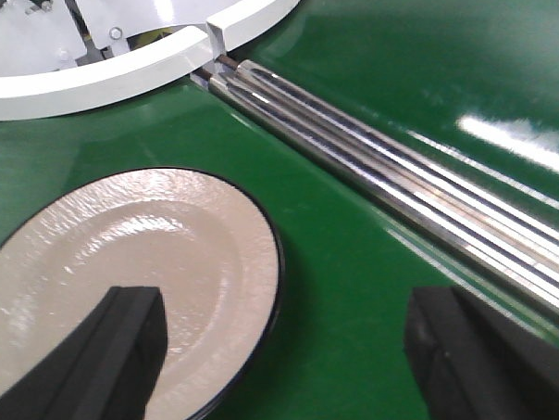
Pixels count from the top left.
Is the spot at pixel (545, 334) less than 0.14 metres out from the lens?
A: Yes
B: No
B
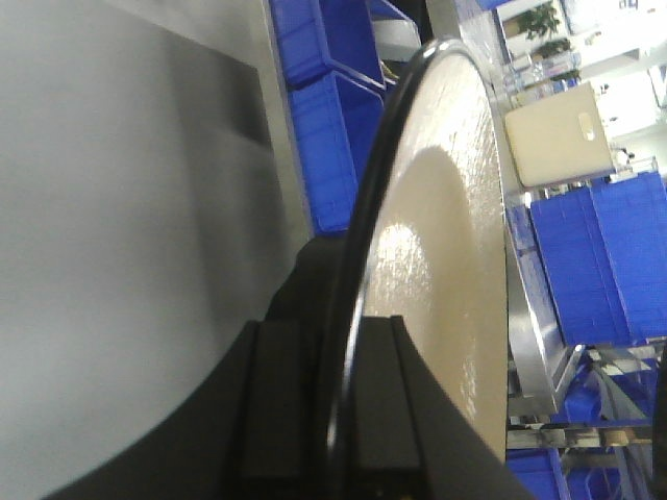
Is the spot at pixel (455, 67) less than 0.36 metres out from the lens?
A: No
B: Yes
B
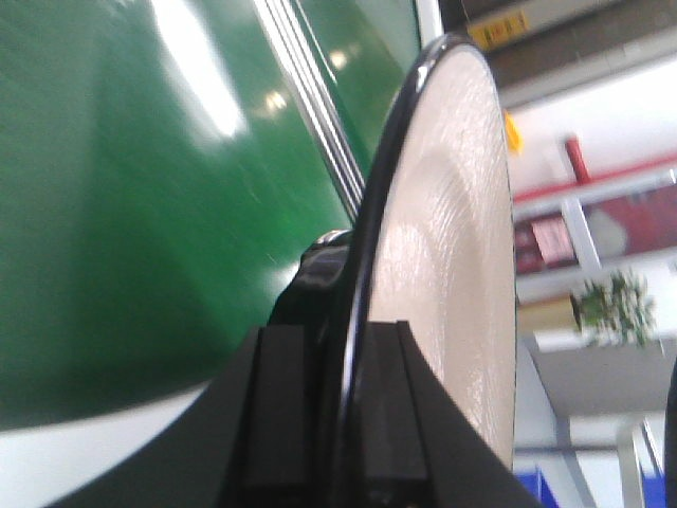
Is the spot at pixel (306, 201) less than 1 metre out from the lens?
A: Yes
B: No
A
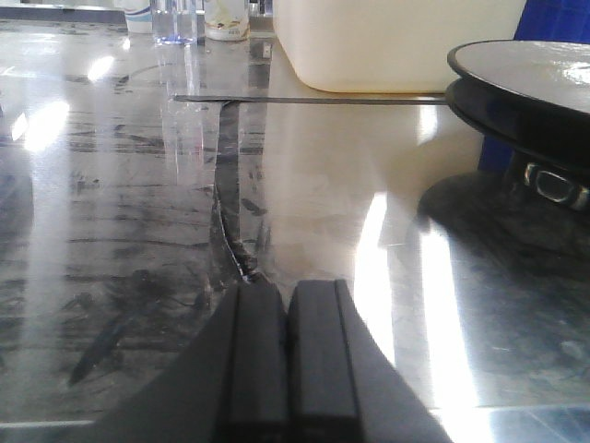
Is the spot at pixel (267, 348) less than 0.13 metres out from the lens?
A: Yes
B: No
A
